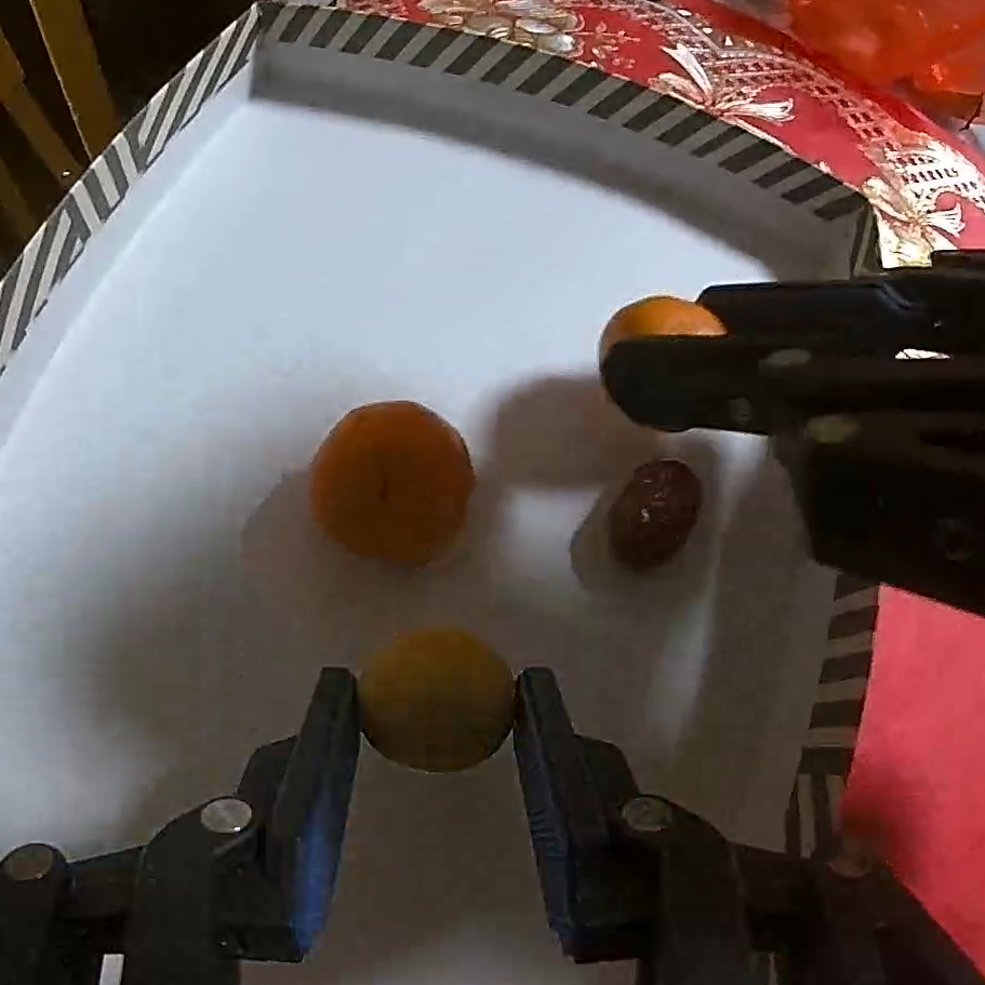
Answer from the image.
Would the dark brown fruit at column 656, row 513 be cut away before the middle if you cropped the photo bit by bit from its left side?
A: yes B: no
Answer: B
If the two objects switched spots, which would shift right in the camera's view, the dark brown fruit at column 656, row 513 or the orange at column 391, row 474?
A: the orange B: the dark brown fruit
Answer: A
